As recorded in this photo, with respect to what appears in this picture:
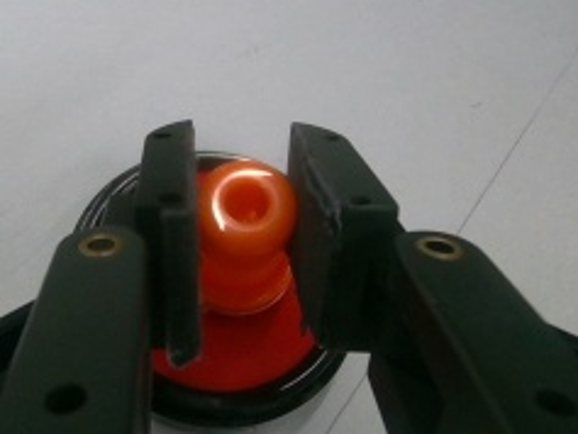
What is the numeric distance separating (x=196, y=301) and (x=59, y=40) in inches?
4.57

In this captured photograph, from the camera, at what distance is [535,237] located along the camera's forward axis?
169mm

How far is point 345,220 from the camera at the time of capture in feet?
0.265

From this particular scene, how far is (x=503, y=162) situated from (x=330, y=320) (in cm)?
11.8

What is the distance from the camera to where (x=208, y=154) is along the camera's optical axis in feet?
0.438

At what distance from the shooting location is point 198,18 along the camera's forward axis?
0.178 m

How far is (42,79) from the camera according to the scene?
14.6 cm

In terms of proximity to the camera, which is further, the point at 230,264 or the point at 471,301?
the point at 230,264

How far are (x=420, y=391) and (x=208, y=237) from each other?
4.4 centimetres

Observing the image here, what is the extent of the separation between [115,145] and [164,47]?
43 mm

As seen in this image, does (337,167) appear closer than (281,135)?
Yes

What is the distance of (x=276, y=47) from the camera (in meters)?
0.181

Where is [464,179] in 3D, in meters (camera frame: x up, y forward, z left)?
(0.012, 0.174, -0.053)

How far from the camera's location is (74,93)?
147 millimetres

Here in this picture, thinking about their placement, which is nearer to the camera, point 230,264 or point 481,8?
point 230,264

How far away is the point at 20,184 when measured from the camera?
0.417 ft

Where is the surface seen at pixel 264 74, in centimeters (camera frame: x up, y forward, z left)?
(4.6, 17.3, 0.9)
